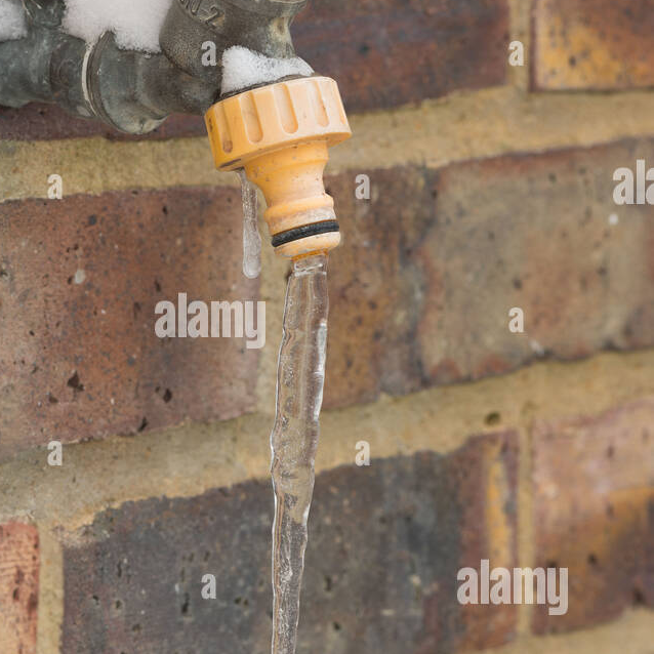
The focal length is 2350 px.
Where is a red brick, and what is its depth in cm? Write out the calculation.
Position in the image: (229, 631)
Edge pixels: (62, 653), (511, 521)
Size in the image = sqrt((511 - 62)**2 + (653 - 521)**2) = 468 px
Actual size ~ 16.1 cm
Distance = focal length * actual size / size in the image = 2350 * 16.1 / 468 = 80.8 cm
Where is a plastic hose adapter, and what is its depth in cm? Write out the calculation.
Position in the image: (284, 156)
Edge pixels: (267, 86), (311, 254)
Size in the image = sqrt((311 - 267)**2 + (254 - 86)**2) = 174 px
Actual size ~ 4.8 cm
Distance = focal length * actual size / size in the image = 2350 * 4.8 / 174 = 64.8 cm
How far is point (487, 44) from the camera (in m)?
0.840
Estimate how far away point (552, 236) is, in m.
0.871
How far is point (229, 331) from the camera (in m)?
0.796
